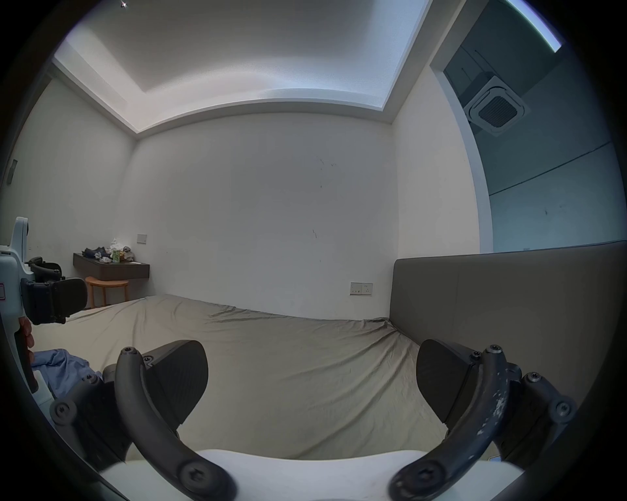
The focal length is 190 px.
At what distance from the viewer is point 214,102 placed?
140.7 cm

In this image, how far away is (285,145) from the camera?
1.474 metres

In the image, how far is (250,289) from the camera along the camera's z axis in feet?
4.552

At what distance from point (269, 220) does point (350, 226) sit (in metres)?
0.639

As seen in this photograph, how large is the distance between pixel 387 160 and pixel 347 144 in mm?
389

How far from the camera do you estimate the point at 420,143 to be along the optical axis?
1040 millimetres

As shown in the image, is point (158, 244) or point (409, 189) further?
point (158, 244)

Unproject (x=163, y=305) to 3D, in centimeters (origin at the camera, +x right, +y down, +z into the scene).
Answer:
(-112.4, 40.7, 104.8)

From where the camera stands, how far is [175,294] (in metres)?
1.371

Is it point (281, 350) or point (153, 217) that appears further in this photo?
point (153, 217)

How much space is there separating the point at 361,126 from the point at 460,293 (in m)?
1.669

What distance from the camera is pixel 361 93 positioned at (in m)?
1.439

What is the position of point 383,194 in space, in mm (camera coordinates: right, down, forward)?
(591, -482, 1453)

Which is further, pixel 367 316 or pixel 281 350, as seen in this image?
pixel 367 316

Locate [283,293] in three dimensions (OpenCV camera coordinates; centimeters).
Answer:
(-23.4, 32.4, 139.0)

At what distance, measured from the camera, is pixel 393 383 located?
537 mm

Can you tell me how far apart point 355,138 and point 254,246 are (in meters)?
1.320

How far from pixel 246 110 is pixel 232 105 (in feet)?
0.519

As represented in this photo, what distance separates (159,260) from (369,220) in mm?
1978

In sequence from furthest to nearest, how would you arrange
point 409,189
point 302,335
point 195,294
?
point 195,294 > point 409,189 > point 302,335

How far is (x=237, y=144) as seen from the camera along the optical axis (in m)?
1.468

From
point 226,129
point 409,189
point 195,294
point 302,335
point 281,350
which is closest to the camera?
point 281,350

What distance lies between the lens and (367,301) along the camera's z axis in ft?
4.564
